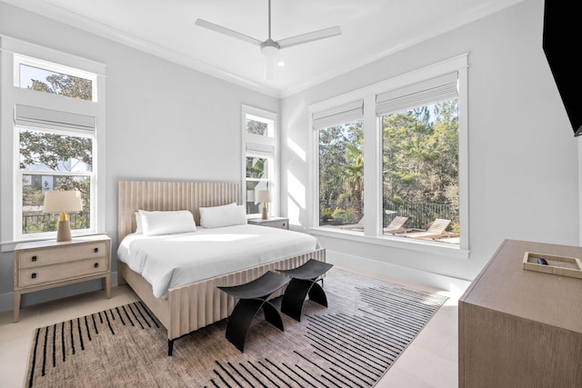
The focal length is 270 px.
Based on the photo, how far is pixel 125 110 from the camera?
3408 mm

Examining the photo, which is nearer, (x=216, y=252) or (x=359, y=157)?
(x=216, y=252)

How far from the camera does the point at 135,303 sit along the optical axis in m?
2.81

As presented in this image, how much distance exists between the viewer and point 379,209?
3857 mm

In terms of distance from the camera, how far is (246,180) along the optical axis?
15.9ft

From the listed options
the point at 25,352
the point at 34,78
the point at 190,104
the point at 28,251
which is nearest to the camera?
the point at 25,352

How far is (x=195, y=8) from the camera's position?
2.83m

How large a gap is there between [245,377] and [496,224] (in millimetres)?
2822

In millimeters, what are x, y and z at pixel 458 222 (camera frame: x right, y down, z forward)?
(1971, 331, 3115)

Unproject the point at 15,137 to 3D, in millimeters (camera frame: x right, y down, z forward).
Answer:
(-2812, -576, 2711)

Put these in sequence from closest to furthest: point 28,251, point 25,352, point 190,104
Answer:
point 25,352 → point 28,251 → point 190,104

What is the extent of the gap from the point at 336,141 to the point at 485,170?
2.19 meters

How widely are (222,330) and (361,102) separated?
349 centimetres

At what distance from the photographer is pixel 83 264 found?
272 cm

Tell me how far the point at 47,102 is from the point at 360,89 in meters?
3.89

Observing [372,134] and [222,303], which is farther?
[372,134]

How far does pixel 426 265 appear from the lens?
3.32 meters

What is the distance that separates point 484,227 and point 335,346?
2.10m

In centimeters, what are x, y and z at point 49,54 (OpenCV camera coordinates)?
(-262, -152, 288)

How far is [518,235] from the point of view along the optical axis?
265 cm

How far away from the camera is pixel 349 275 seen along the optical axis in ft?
12.0

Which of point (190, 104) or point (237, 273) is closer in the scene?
point (237, 273)

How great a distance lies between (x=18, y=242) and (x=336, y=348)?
10.7ft
